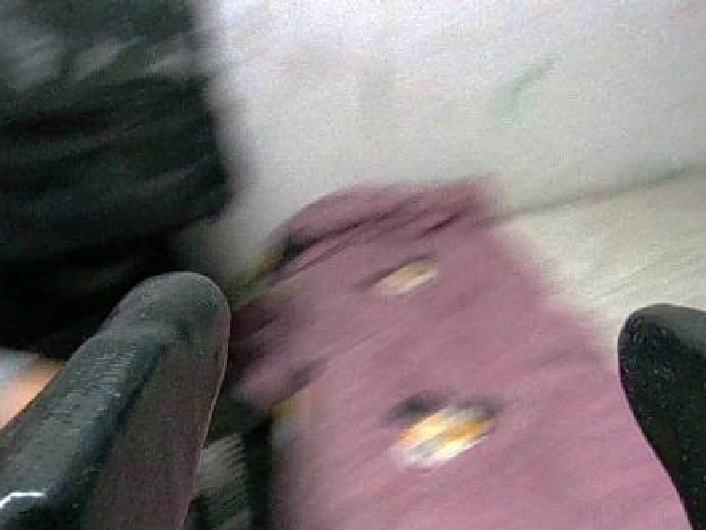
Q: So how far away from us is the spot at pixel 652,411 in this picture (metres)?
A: 0.093
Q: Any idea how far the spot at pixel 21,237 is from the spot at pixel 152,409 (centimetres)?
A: 92.5
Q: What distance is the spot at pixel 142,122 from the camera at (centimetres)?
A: 90.1
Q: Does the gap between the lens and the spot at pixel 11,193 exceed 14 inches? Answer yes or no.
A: yes
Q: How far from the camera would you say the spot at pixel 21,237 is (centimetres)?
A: 89.5
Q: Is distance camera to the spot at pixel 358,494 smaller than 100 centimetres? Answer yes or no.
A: yes
